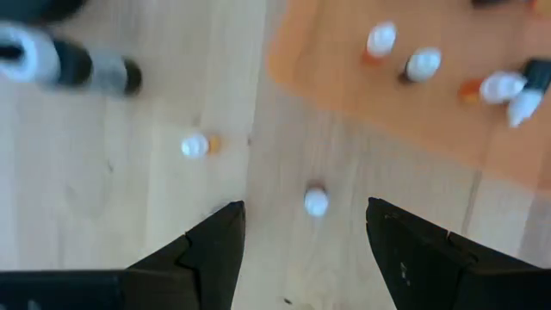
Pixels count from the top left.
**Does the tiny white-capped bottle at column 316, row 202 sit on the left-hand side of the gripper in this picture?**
no

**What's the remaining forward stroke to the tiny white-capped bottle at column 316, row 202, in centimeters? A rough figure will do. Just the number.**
9

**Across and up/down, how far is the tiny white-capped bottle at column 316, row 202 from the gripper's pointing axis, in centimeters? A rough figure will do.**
2 to the right, 5 down

